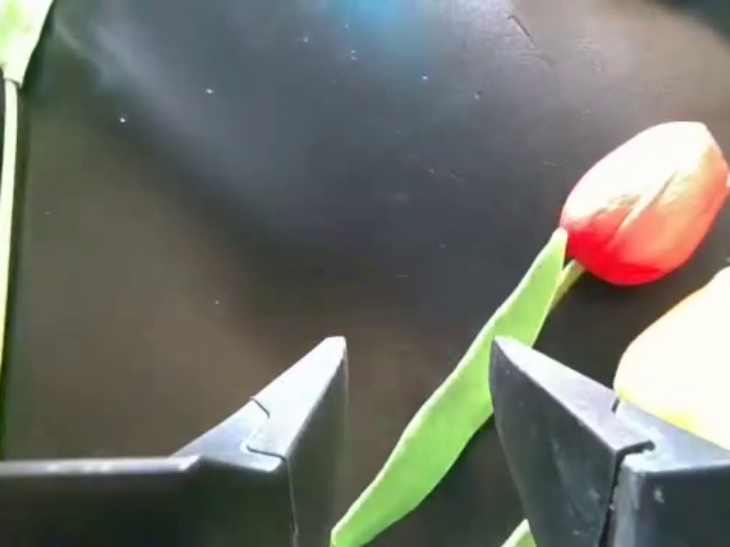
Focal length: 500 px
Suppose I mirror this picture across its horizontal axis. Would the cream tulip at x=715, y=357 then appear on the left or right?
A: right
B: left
A

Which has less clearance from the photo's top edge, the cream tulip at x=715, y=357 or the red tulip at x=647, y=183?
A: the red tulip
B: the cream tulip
A

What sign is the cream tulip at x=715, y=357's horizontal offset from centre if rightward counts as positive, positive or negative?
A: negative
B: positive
B

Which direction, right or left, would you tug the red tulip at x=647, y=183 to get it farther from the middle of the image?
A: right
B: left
A

